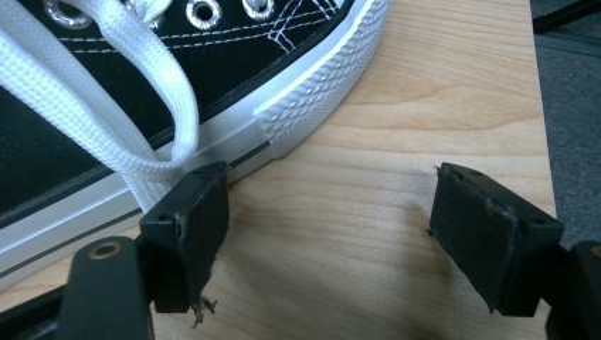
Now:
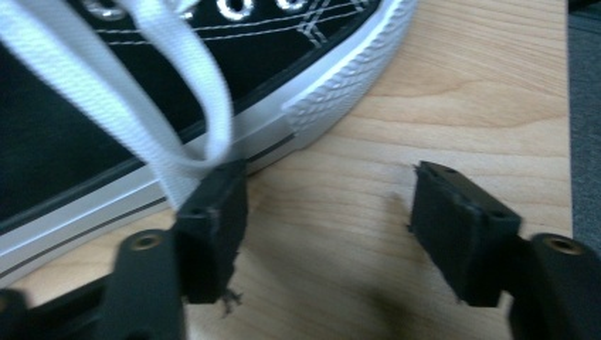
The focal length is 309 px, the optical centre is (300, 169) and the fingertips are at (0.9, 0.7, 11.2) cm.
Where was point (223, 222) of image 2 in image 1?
[193, 228]
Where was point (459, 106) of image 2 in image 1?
[436, 111]
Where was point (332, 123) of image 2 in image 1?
[309, 132]
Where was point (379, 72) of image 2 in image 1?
[353, 81]
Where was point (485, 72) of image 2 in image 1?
[459, 78]
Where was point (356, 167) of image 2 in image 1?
[336, 175]
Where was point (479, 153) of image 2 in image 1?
[459, 155]
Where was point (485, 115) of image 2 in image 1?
[462, 118]
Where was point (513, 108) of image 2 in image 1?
[489, 110]
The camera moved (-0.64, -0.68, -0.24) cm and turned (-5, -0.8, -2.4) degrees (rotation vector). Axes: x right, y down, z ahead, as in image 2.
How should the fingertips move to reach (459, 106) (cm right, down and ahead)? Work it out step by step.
Same point in image 1: (436, 111)
Lens distortion: small
With the camera's turn undone = (436, 111) rotated by (5, 0.8, 2.4) degrees = (447, 88)
Disparity in y = 88 - 106 = -18 px
Pixels from centre = 88 - 169 = -81 px
Depth = (focal length * move down - pixels from centre * move ahead) / disparity = (309 * (-0.68) - (-81) * (-0.24)) / (-18) = (-210.12 - 19.44) / (-18) = -229.56 / (-18) = 12.8 cm
Right of the camera = (x - centre x) * depth / focal length = (459 - 300) * 12.8 / 309 = 6.6 cm
Down from the camera = (y - centre y) * depth / focal length = (106 - 169) * 12.8 / 309 = -2.6 cm
From the fingertips = (right, down, depth) - fingertips = (6.6, -2.6, 12.8) - (0.9, 0.7, 11.2) = (5.7, -3.3, 1.6) cm
Between the fingers? no
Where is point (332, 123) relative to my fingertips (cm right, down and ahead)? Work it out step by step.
Same point in image 1: (309, 132)
Lens distortion: small
With the camera's turn undone = (309, 132) rotated by (5, 0.8, 2.4) degrees = (316, 105)
Disparity in y = 105 - 123 = -18 px
Pixels from centre = 105 - 169 = -64 px
Depth = (focal length * move down - pixels from centre * move ahead) / disparity = (309 * (-0.68) - (-64) * (-0.24)) / (-18) = (-210.12 - 15.36) / (-18) = -225.48 / (-18) = 12.5 cm
Right of the camera = (x - centre x) * depth / focal length = (332 - 300) * 12.5 / 309 = 1.3 cm
Down from the camera = (y - centre y) * depth / focal length = (123 - 169) * 12.5 / 309 = -1.9 cm
From the fingertips = (right, down, depth) - fingertips = (1.3, -1.9, 12.5) - (0.9, 0.7, 11.2) = (0.4, -2.6, 1.3) cm
Between the fingers? no
